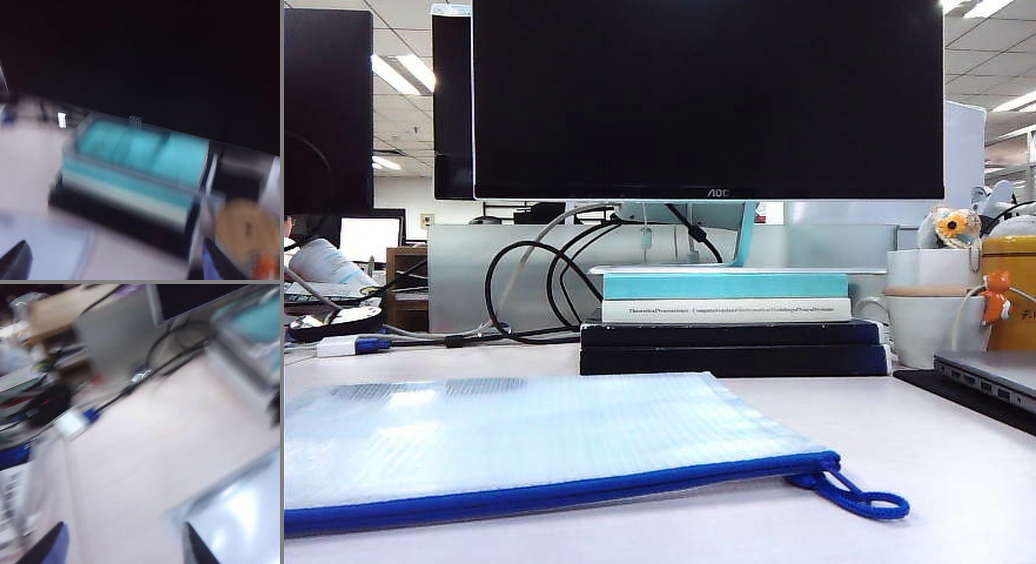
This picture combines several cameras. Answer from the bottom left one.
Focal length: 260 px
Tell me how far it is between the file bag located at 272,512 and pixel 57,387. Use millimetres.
442 millimetres
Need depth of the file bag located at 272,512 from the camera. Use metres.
0.322 metres
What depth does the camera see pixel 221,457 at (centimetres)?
39.2 centimetres
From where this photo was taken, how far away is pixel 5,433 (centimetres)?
52.1 centimetres
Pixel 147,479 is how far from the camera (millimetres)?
398 millimetres
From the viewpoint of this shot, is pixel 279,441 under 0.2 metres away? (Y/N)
N
